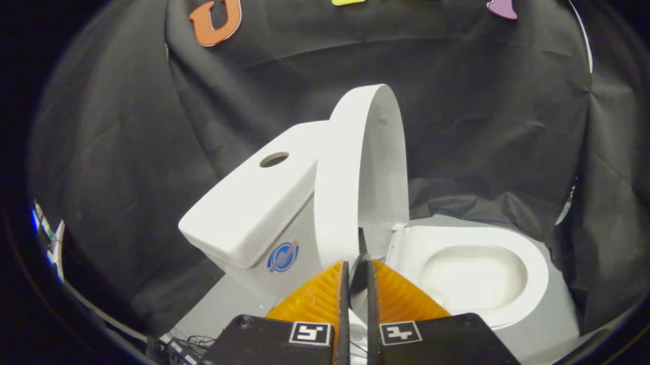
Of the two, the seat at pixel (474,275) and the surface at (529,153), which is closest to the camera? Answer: the seat at pixel (474,275)
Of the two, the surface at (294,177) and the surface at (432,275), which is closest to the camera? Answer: the surface at (294,177)
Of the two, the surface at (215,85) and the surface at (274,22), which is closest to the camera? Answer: the surface at (274,22)
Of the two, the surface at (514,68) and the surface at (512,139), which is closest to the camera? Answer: the surface at (514,68)
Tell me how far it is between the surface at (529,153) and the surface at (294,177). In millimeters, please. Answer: 1044 mm
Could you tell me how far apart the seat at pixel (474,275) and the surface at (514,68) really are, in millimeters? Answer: 901 mm
